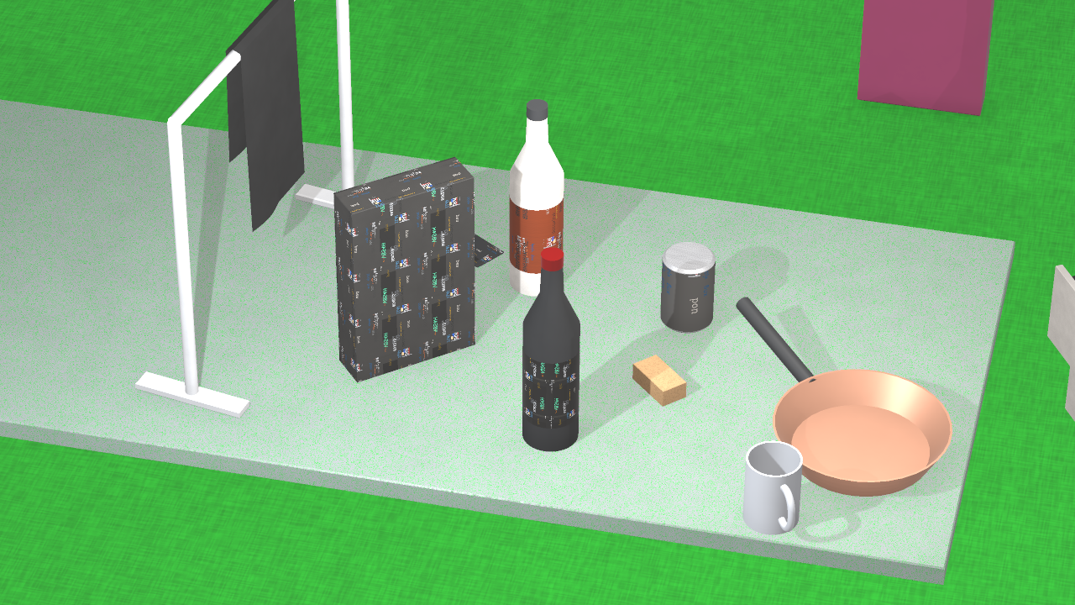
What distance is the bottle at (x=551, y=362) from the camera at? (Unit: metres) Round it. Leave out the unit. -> 4.6
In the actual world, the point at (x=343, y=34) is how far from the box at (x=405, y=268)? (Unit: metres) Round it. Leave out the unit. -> 0.4
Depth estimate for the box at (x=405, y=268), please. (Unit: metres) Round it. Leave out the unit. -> 4.8
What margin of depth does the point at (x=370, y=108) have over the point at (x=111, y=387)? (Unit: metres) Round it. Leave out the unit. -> 2.1
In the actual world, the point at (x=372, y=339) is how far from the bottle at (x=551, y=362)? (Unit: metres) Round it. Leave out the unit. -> 0.3
